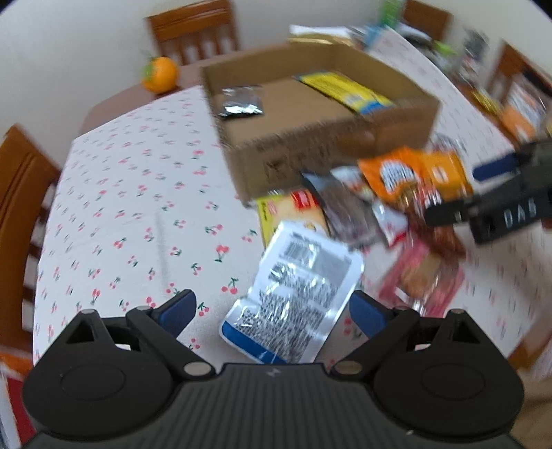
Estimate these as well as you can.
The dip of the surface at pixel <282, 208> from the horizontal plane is 1 degree.
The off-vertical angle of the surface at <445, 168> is 87 degrees.
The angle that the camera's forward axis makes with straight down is 34 degrees.
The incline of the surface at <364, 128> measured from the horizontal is 90 degrees.
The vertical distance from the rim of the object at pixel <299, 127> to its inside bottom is 6.4 cm.
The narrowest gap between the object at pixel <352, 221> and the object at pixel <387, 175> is 1.5 cm.
